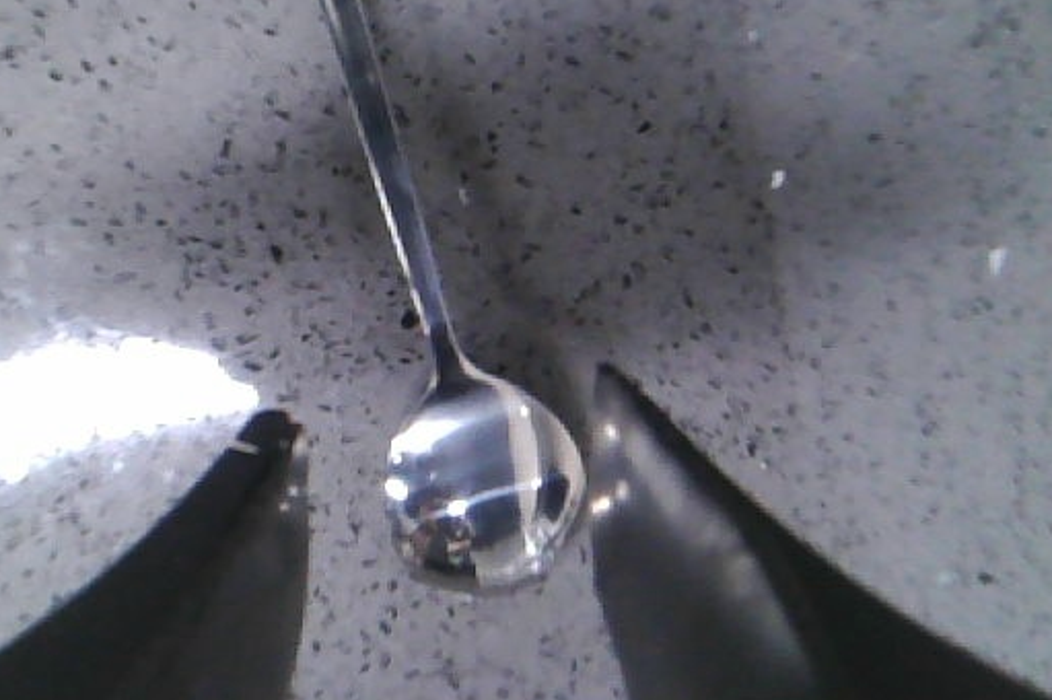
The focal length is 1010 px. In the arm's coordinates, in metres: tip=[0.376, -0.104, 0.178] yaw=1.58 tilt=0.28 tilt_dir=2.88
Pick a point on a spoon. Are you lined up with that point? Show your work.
Spoon: at (486, 472)
Spot straight below the gripper: (427, 343)
Offset right in the image ≈ 0.011 m
Offset up in the image ≈ -0.025 m
Image right, in the arm's axes = (cos(yaw), sin(yaw)) = (cos(1.58), sin(1.58)) = (-0.009, 1.000)
Image up, in the arm's axes = (-sin(yaw), cos(yaw)) = (-1.000, -0.009)
Move = offset right × image right + offset up × image up = 0.011 × (-0.009, 1.000) + (-0.025) × (-1.000, -0.009) = (0.025, 0.011) m
New position = tip + move = (0.376, -0.104) + (0.025, 0.011) = (0.401, -0.093) m
Distance to move = √(0.025² + 0.011²) = 0.027 m
Lined up (within 0.02 m)? 0.027 ≥ 0.02, so no
